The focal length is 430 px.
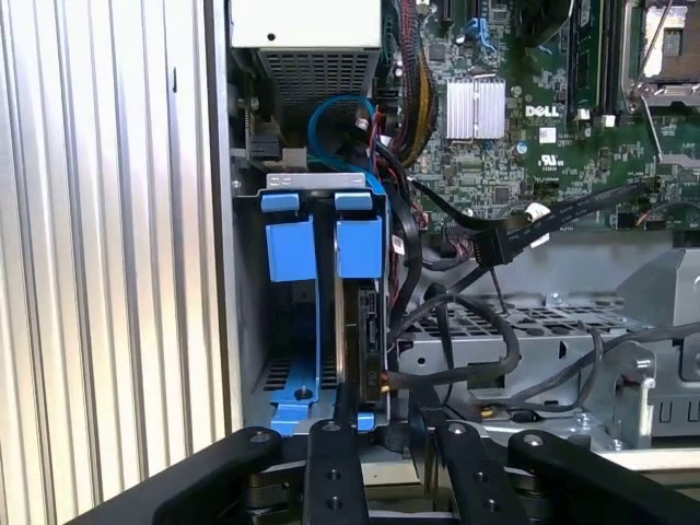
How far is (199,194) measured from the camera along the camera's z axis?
341 millimetres

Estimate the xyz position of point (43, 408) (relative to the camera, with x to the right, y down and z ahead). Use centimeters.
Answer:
(-25.5, 11.7, 35.4)

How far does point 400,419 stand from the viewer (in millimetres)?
224

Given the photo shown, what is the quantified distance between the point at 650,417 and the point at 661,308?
9.9 centimetres

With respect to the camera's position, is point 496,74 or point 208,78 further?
point 496,74

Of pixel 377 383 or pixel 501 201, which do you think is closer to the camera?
pixel 377 383

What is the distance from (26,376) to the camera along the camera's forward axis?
34.9 cm

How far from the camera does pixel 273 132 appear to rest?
23.1cm

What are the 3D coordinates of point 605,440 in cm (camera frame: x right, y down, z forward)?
(13.8, 9.4, 23.2)

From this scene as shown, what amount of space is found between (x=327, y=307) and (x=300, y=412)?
55 mm

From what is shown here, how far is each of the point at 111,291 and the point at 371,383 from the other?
0.251 m

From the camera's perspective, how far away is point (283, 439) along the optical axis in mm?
116

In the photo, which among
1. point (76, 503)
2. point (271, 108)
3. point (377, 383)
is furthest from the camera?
point (76, 503)

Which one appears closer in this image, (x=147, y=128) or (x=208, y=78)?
(x=208, y=78)

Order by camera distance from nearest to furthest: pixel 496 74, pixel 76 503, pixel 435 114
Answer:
pixel 435 114
pixel 496 74
pixel 76 503

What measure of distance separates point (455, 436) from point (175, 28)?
0.353m

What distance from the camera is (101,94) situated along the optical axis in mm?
329

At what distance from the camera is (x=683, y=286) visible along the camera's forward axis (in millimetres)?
266

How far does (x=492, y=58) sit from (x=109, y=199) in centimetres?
31.3

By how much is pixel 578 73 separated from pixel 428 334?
223 mm

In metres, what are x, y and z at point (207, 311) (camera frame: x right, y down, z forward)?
(-0.117, 0.036, 0.351)

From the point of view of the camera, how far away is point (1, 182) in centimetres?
33.3

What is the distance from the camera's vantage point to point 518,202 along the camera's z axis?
13.05 inches
